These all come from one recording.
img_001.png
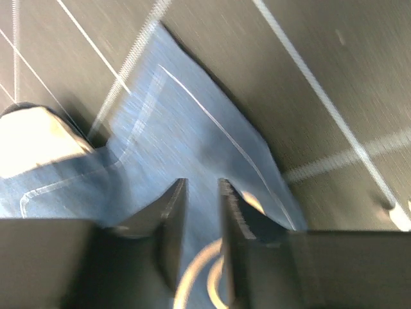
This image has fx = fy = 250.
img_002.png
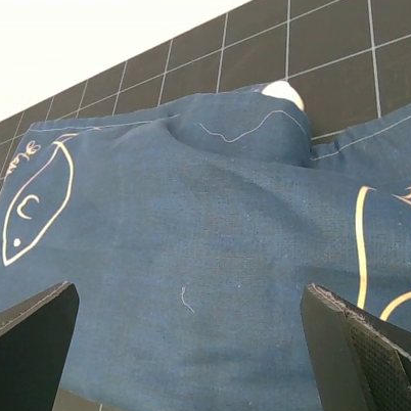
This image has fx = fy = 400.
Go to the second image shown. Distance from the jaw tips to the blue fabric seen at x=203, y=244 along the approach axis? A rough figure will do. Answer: approximately 0.14 m
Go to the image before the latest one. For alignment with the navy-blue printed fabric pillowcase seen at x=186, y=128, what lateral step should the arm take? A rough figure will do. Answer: left 0.01 m
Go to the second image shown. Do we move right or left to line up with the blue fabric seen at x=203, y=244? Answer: right
